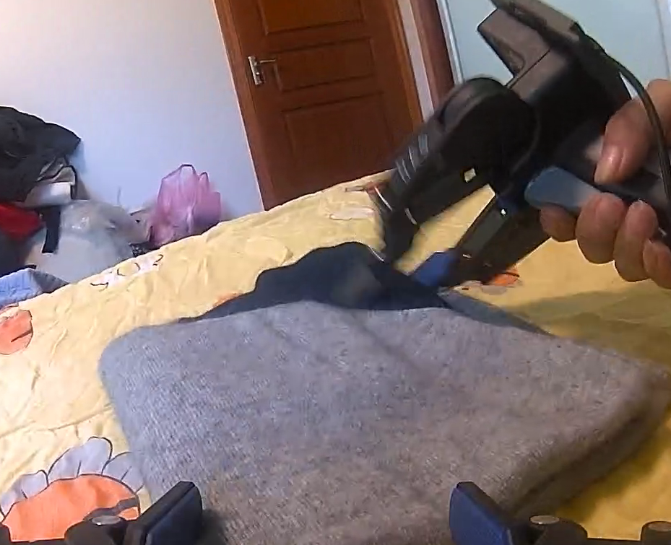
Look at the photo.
- the spot at x=80, y=513 depth value: 215 millimetres
- further back: the spot at x=337, y=3 or the spot at x=588, y=373: the spot at x=337, y=3
- the spot at x=136, y=66 z-depth: 2213 millimetres
- depth of the spot at x=619, y=334: 274 millimetres
- camera range to the spot at x=401, y=84: 2678 millimetres
- depth reading for the spot at x=36, y=359: 449 millimetres
